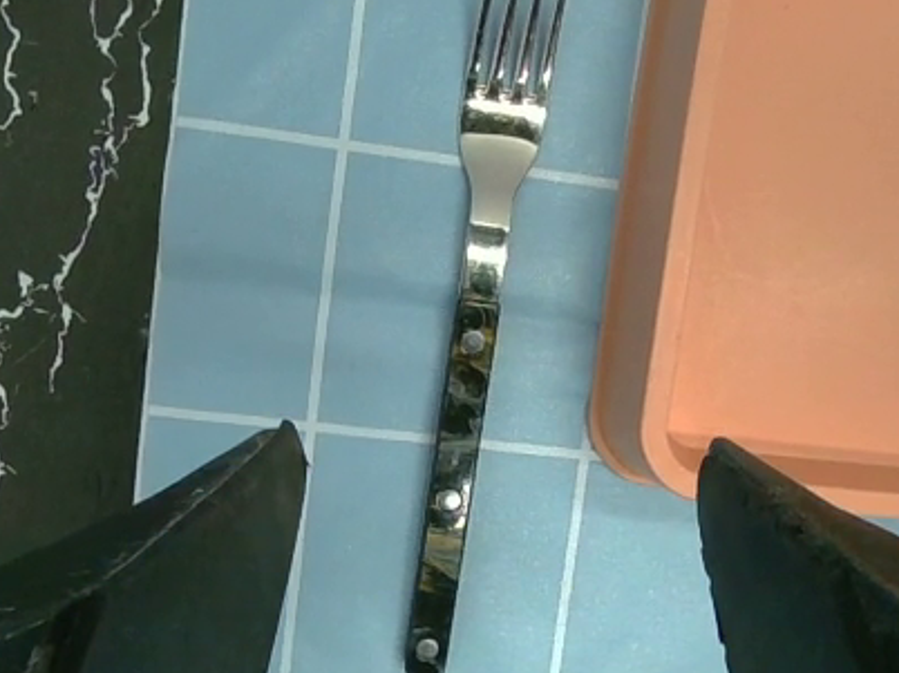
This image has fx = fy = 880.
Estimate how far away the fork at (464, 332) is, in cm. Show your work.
Physical size: about 18.9 cm
Edges: (406, 669), (518, 26)
Size in the image = sqrt((518 - 406)^2 + (669 - 26)^2) = 653 px
Distance from the camera = focal length * physical size / size in the image = 880 * 18.9 / 653 = 25.5 cm
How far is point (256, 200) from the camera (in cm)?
24.5
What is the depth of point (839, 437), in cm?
25.9
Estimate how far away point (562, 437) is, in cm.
26.3
